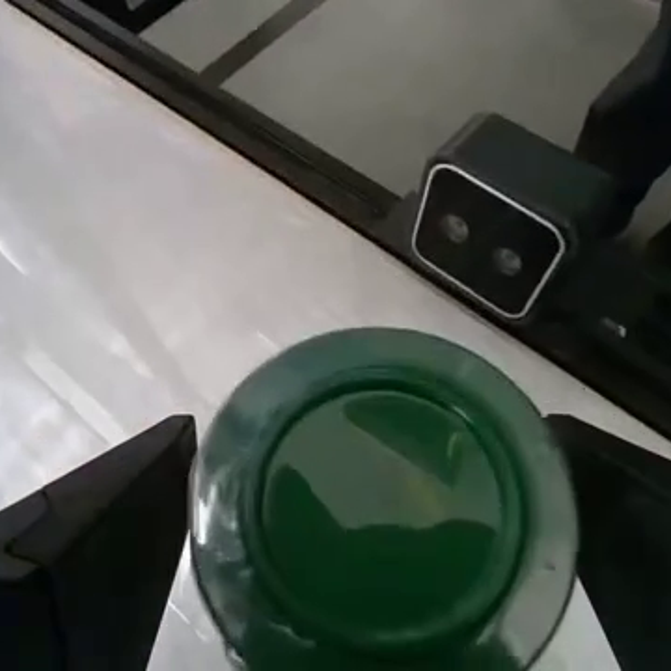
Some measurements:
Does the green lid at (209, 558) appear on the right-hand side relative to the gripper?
no
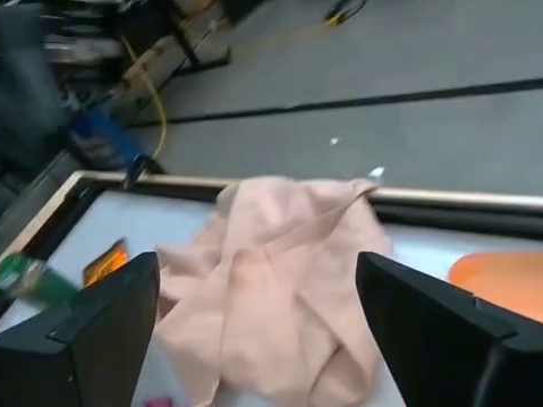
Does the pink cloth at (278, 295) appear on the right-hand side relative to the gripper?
yes
